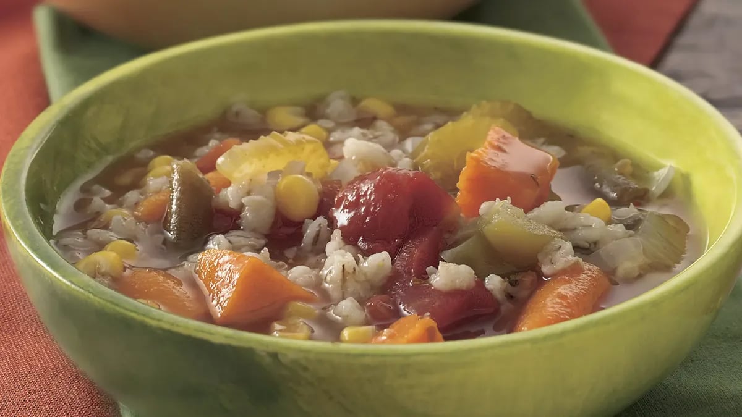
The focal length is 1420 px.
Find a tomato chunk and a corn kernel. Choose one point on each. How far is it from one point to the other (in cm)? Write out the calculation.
Tomato chunk: pixel (391, 209), depth ~ 27.2 cm
Corn kernel: pixel (297, 197), depth ~ 28.1 cm
Gap in the image plane ~ 1.9 cm
Depth gap = 28.1 - 27.2 = 0.9 cm
Straight-line distance = sqrt(gap in the image plane**2 + depth gap**2) = sqrt(1.9**2 + 0.9**2) = 2.1 cm
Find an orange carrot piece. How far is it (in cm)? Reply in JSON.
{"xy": [245, 288], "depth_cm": 25.6}
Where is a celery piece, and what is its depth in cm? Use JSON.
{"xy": [515, 235], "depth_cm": 26.5}
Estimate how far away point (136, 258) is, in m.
0.276
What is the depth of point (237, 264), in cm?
26.0
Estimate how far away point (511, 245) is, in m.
0.266
